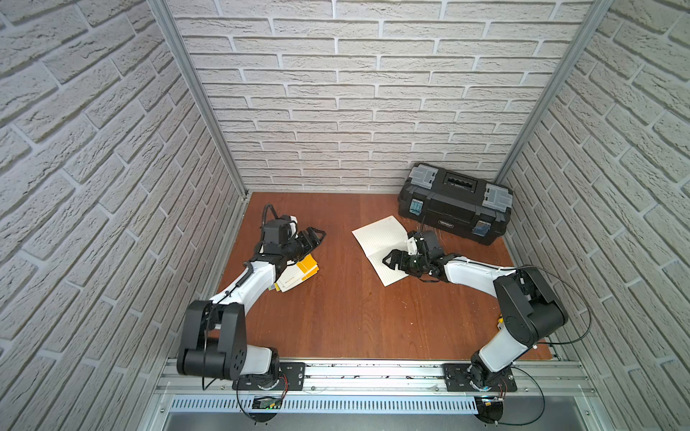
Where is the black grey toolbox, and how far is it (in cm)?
(479, 209), 94.4 cm
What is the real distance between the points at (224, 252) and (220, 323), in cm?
67.8
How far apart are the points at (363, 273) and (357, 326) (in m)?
0.19
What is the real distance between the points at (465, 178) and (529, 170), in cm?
23.6
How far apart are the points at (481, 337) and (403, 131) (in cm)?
78.2
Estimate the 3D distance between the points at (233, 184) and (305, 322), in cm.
71.3
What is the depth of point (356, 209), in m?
1.18
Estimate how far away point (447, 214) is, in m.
1.01
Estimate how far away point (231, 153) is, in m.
1.10
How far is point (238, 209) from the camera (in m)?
1.22
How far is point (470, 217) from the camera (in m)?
0.96
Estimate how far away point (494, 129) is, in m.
1.03
